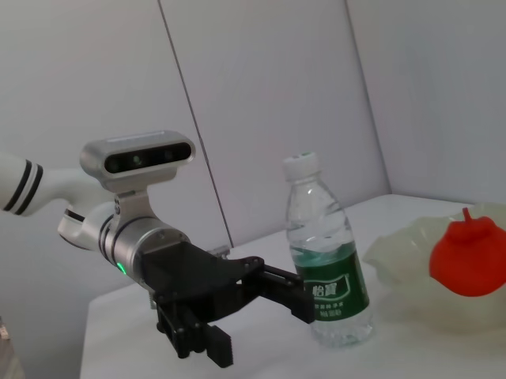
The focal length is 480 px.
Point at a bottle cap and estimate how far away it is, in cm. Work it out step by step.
Pixel: (301, 166)
Endpoints: (284, 170), (318, 161)
Size in pixels = sqrt((318 - 284)^2 + (170 - 161)^2) = 35 px
Actual size ≈ 3.1 cm
Depth = focal length * actual size / size in pixels = 480 * 3.1 / 35 = 42.5 cm
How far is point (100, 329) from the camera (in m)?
0.656
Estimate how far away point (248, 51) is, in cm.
85.9
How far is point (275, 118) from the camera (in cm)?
88.9
